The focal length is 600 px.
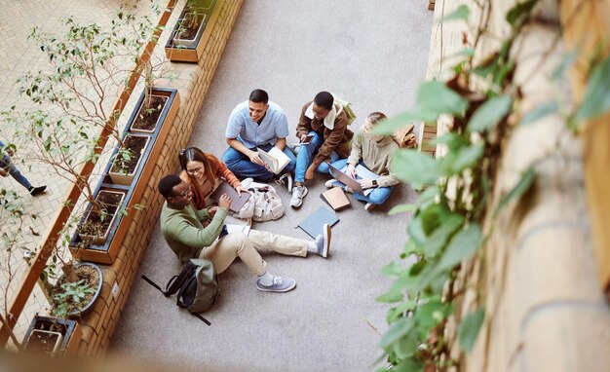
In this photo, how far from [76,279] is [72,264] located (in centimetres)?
13

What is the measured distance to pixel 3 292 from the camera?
15.6 feet

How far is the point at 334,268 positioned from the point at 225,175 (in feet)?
3.93

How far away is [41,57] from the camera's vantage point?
6.43 m

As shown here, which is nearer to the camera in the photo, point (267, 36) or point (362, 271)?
point (362, 271)

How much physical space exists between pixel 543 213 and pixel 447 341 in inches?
39.8

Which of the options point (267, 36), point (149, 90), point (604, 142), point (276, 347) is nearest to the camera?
point (604, 142)

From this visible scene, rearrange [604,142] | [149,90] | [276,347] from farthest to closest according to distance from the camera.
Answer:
[149,90]
[276,347]
[604,142]

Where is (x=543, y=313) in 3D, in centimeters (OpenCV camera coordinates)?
(47, 25, 118)

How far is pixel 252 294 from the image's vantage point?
15.0ft

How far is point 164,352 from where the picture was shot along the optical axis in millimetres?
4332

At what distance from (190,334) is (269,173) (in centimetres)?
154

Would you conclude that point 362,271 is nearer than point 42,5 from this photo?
Yes

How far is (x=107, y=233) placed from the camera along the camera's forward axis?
439cm

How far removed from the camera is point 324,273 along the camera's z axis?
15.3 feet

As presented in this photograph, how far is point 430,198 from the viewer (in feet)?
6.01

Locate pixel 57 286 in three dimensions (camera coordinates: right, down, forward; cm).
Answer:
(-175, 71, 423)

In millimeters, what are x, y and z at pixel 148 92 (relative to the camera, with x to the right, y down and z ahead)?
(-1362, -819, 5215)

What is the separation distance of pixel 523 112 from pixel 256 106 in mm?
3616

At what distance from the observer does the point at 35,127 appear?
14.1ft

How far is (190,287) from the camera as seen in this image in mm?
4383

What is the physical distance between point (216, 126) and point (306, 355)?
2.41 meters

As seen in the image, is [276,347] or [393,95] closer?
[276,347]
